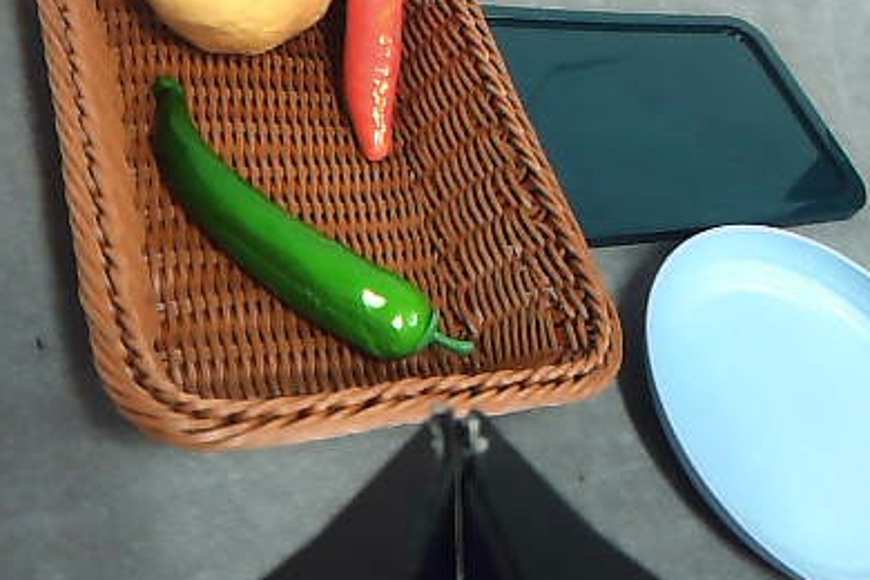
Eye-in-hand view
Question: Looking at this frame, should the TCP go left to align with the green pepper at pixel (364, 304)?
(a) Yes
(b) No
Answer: (a)

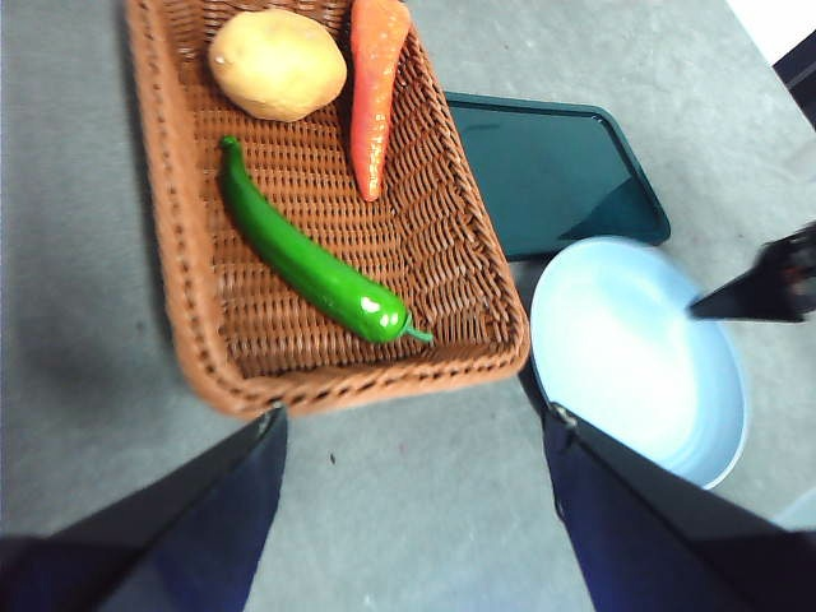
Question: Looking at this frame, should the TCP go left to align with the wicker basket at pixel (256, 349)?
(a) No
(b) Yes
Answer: (b)

